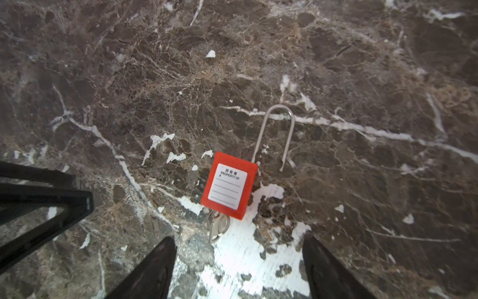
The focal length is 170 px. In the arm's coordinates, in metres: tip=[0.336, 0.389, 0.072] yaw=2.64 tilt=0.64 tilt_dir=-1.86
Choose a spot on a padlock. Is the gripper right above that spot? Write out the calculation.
Padlock: at (228, 189)
Going straight down, the gripper lands at: (246, 219)
Offset right in the image ≈ -0.013 m
Offset up in the image ≈ 0.026 m
Image right, in the arm's axes = (cos(yaw), sin(yaw)) = (cos(2.64), sin(2.64)) = (-0.877, 0.481)
Image up, in the arm's axes = (-sin(yaw), cos(yaw)) = (-0.481, -0.877)
Move = offset right × image right + offset up × image up = -0.013 × (-0.877, 0.481) + 0.026 × (-0.481, -0.877) = (-0.001, -0.029) m
Target = tip + move = (0.336, 0.389) + (-0.001, -0.029) = (0.335, 0.360) m
Distance to move = √((-0.001)² + (-0.029)²) = 0.029 m
Lined up (within 0.02 m)? 0.029 ≥ 0.02, so no
